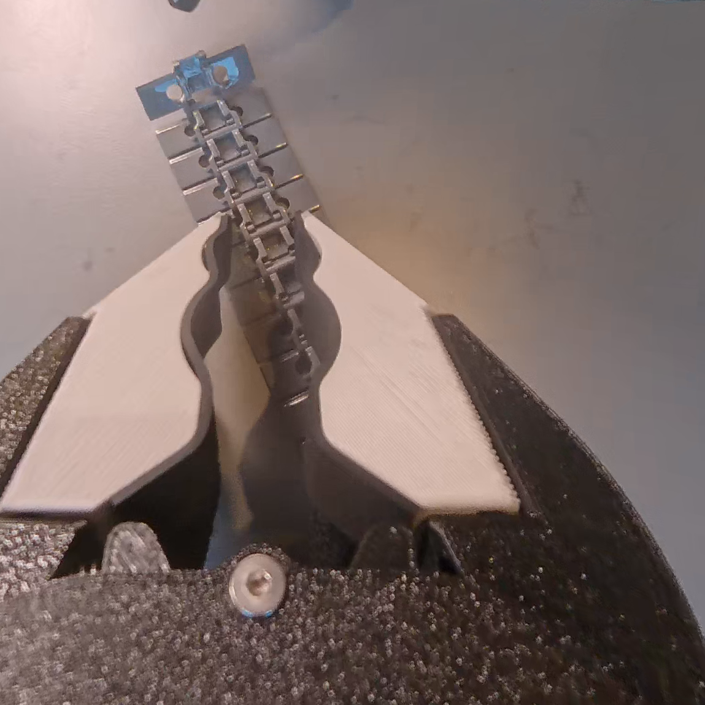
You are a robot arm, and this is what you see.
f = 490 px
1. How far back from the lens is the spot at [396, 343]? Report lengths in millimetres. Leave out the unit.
93
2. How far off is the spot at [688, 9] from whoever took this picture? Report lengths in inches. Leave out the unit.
7.0
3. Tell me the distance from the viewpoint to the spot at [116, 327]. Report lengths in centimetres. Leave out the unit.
8.7
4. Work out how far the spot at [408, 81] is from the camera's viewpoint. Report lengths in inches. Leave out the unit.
6.4
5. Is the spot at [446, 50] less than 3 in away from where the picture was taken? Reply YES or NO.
NO
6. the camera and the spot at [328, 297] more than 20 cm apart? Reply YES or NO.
NO
